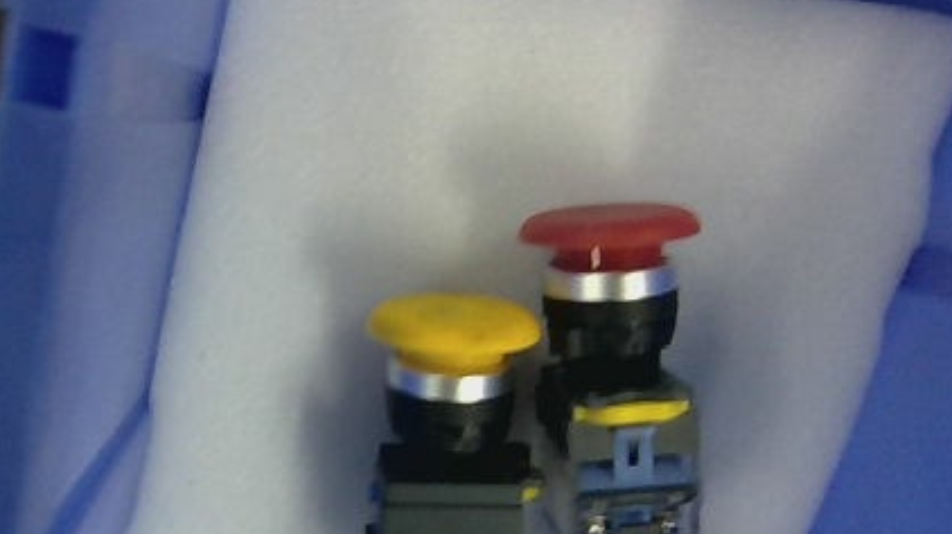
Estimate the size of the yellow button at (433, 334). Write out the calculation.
Real size ≈ 3.7 cm
Opposite edges: (373, 334), (540, 334)
Size in pixels = 540 - 373 = 167 px
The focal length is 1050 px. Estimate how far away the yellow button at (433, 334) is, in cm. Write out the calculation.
Depth = focal length × real size / size in pixels = 1050 × 3.7 / 167 = 23.3 cm
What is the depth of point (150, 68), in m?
0.18
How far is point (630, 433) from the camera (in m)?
0.23
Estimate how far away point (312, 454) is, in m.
0.27
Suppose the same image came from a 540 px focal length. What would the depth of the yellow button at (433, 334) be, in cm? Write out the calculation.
Depth = focal length × real size / size in pixels = 540 × 3.7 / 167 = 12.0 cm
